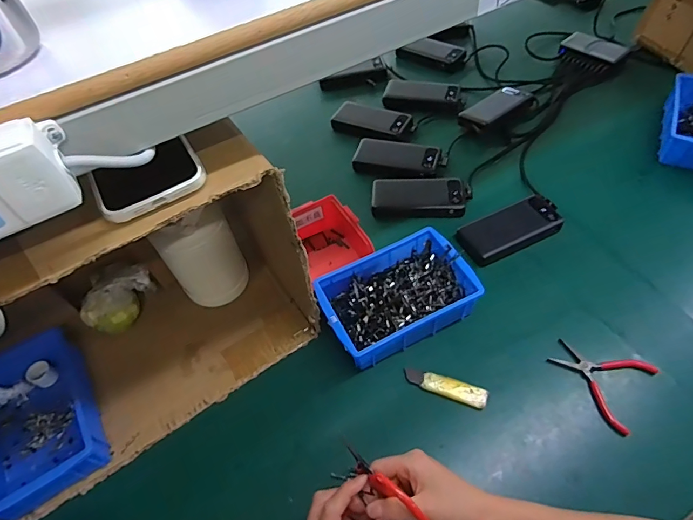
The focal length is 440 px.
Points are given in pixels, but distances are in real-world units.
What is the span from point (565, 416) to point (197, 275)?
20.14 inches

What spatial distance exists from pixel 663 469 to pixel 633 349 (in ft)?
0.50

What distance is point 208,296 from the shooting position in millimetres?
640

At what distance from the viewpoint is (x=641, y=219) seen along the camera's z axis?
0.69 meters

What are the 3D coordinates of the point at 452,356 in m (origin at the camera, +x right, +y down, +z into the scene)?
(0.143, 0.132, 0.591)

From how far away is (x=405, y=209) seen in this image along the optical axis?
762 millimetres

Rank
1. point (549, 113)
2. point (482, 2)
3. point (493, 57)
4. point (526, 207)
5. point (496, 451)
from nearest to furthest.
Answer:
point (482, 2)
point (496, 451)
point (526, 207)
point (549, 113)
point (493, 57)

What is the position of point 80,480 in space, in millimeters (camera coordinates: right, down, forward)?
(-334, 277, 546)

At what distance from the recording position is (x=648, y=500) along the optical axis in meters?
0.47

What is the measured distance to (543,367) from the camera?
577 millimetres

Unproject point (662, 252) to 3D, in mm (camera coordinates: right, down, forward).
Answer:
(476, -12, 656)

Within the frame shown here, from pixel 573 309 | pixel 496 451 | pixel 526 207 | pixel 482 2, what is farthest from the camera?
pixel 526 207

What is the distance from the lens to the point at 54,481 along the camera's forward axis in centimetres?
49.8

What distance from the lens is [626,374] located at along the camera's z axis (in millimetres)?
562

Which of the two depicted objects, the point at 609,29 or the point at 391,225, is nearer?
the point at 391,225

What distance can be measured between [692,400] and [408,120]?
0.65 metres

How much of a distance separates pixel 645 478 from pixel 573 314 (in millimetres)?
214

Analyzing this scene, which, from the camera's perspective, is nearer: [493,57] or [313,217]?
[313,217]

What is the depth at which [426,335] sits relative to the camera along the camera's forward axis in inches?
23.99

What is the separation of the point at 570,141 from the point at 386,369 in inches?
23.58

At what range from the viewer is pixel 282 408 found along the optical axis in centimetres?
58.1

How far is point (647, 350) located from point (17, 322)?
0.86 meters
